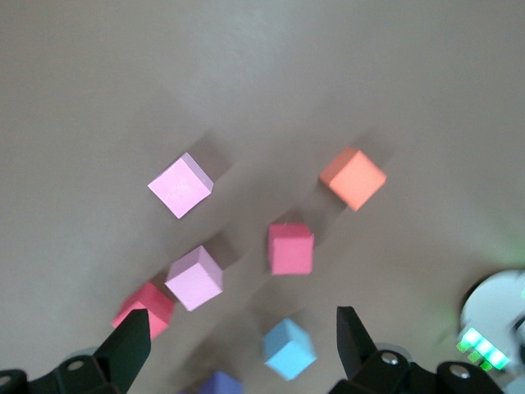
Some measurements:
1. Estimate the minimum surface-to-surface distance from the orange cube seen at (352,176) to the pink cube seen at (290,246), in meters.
approximately 0.067 m
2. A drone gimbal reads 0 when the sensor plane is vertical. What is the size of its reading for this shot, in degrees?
approximately 73°
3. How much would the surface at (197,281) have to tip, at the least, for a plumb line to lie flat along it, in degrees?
approximately 89°
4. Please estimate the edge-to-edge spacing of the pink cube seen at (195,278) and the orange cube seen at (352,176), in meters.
approximately 0.208 m
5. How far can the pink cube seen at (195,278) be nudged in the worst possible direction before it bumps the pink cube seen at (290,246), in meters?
approximately 0.078 m
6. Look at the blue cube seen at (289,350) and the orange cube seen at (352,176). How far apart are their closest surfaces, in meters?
approximately 0.229 m
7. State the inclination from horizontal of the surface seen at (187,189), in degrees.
approximately 1°
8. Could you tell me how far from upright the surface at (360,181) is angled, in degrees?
approximately 89°
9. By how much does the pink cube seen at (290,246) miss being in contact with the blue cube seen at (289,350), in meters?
approximately 0.116 m
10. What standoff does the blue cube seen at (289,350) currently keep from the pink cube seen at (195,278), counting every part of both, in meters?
approximately 0.140 m
